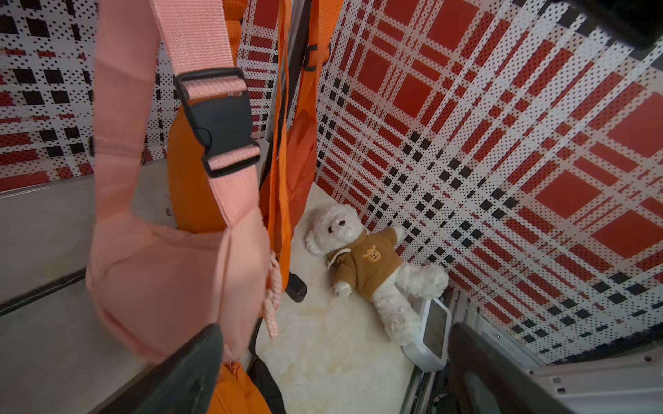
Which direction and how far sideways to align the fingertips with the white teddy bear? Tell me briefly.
Estimate: 76 millimeters to the right.

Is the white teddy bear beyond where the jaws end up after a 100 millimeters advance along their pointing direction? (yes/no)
yes

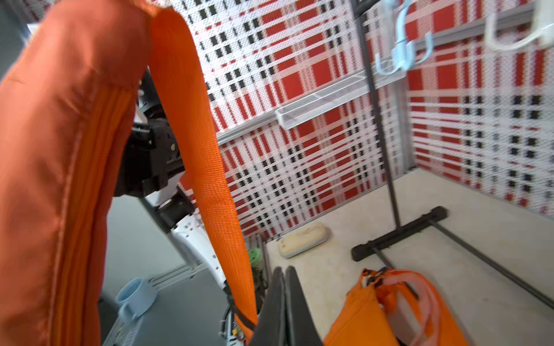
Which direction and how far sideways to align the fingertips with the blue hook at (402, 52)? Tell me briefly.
Estimate: 199 millimeters to the right.

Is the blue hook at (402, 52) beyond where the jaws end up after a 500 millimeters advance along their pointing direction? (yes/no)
no

